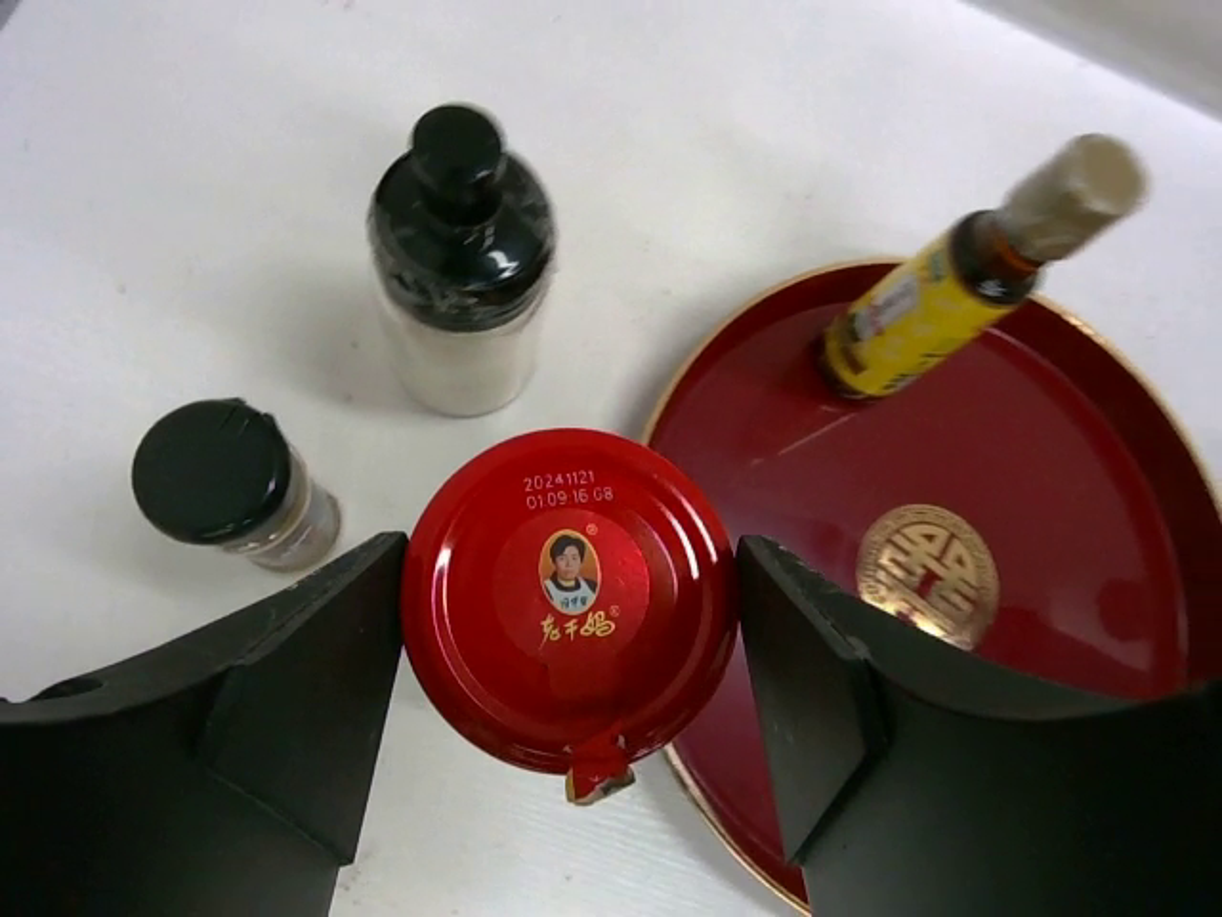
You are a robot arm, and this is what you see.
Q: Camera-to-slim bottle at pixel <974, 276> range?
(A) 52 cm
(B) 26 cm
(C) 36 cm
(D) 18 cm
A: (B) 26 cm
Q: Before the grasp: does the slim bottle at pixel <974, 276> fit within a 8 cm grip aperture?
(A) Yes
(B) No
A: (A) Yes
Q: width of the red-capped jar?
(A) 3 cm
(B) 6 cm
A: (B) 6 cm
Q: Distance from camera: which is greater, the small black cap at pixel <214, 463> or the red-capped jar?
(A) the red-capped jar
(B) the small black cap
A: (B) the small black cap
